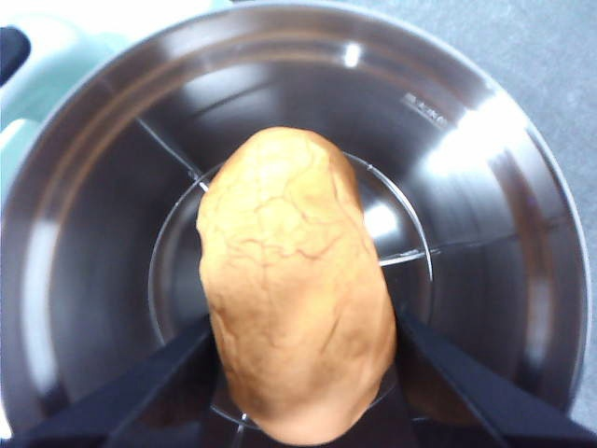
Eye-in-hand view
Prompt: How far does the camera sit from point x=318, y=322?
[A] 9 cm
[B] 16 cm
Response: [A] 9 cm

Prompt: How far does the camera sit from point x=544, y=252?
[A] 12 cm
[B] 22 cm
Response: [A] 12 cm

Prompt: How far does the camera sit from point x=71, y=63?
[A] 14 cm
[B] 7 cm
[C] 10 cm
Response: [A] 14 cm

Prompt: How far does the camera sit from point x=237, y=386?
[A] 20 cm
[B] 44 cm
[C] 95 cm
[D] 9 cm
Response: [D] 9 cm

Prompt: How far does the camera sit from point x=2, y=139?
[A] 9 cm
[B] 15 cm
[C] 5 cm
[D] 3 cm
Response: [B] 15 cm

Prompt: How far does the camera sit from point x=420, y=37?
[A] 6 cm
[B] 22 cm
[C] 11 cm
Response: [C] 11 cm

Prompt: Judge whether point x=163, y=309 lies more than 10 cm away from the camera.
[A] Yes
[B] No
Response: [A] Yes

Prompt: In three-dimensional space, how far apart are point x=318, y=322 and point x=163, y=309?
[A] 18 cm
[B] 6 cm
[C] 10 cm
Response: [C] 10 cm

